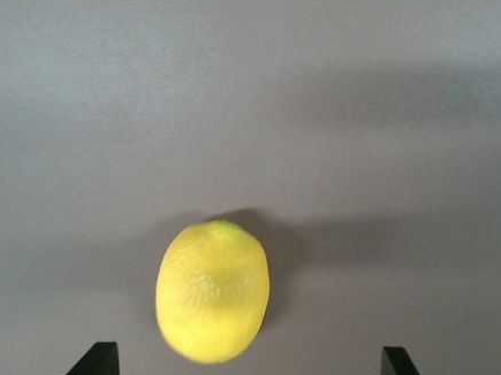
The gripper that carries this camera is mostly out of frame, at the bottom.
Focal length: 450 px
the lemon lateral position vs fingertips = 0.02 m to the left.
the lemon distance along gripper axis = 0.06 m.
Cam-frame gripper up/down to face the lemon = Up.
